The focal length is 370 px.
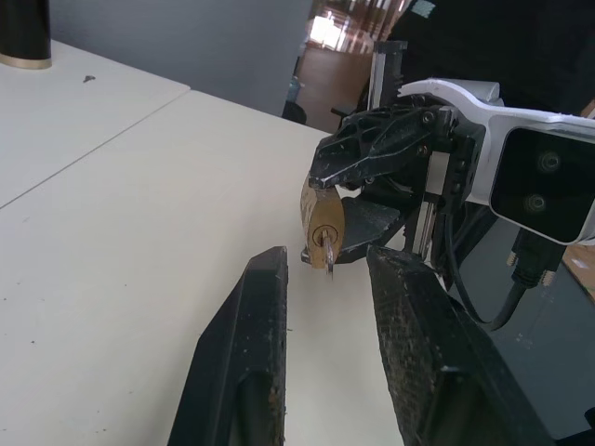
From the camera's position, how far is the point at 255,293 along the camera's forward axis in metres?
0.074

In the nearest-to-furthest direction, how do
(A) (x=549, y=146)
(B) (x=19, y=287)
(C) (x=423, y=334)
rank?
1. (C) (x=423, y=334)
2. (A) (x=549, y=146)
3. (B) (x=19, y=287)

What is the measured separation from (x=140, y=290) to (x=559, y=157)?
0.248 metres

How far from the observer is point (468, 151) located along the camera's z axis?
0.147 metres

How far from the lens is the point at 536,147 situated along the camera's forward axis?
14.7cm

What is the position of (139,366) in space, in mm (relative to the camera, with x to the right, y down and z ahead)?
(-91, 82, 210)

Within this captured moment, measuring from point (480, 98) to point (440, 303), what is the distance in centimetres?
14.1

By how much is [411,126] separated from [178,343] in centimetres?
18.5

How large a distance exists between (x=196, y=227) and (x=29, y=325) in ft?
0.466

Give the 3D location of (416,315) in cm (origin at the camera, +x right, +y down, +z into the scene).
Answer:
(2.2, 1.7, 6.7)

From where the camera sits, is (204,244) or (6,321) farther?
(204,244)

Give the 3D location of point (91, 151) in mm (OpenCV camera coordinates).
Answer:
(-209, -75, 368)

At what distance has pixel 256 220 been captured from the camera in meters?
0.354

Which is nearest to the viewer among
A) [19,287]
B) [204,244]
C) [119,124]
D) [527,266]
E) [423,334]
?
[423,334]

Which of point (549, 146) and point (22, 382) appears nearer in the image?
point (549, 146)

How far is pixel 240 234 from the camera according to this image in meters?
0.330

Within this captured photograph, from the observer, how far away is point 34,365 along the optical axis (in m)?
0.194

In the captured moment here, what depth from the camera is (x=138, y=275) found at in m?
0.261

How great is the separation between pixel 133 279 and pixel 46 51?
395 millimetres

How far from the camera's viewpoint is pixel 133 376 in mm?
204

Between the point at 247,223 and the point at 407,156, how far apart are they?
22.8 cm

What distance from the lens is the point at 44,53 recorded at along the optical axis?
0.464 m

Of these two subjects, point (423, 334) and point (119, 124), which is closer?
point (423, 334)
